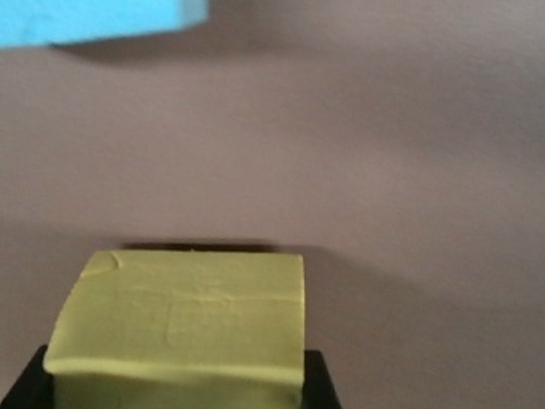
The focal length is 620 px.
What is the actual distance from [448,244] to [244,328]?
0.080 metres

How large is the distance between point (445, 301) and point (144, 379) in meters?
0.109

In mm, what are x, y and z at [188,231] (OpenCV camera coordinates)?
(-27, 9, 201)

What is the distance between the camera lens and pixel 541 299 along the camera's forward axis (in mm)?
208

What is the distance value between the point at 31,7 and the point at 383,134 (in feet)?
0.362

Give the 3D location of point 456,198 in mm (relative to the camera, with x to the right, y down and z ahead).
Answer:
(57, -2, 197)

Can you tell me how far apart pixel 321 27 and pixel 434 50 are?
0.034 metres

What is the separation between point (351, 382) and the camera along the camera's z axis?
218 millimetres

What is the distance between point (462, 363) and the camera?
21.6cm

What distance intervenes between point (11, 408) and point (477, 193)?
0.473 feet

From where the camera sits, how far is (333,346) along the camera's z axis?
214 millimetres

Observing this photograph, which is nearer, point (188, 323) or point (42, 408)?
point (42, 408)

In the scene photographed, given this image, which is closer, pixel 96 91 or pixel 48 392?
pixel 48 392

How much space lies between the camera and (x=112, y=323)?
15.4 cm

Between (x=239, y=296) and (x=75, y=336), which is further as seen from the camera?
(x=239, y=296)

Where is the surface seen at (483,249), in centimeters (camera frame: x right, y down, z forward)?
(6.6, 1.4, 20.3)

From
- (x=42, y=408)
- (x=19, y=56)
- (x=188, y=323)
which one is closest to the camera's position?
(x=42, y=408)

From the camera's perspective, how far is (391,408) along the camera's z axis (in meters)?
0.221

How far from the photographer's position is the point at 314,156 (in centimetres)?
19.3

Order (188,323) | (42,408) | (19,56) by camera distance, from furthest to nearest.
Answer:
(19,56), (188,323), (42,408)

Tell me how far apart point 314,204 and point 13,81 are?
0.336ft

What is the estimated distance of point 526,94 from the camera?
0.187 m

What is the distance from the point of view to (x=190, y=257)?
0.187 meters
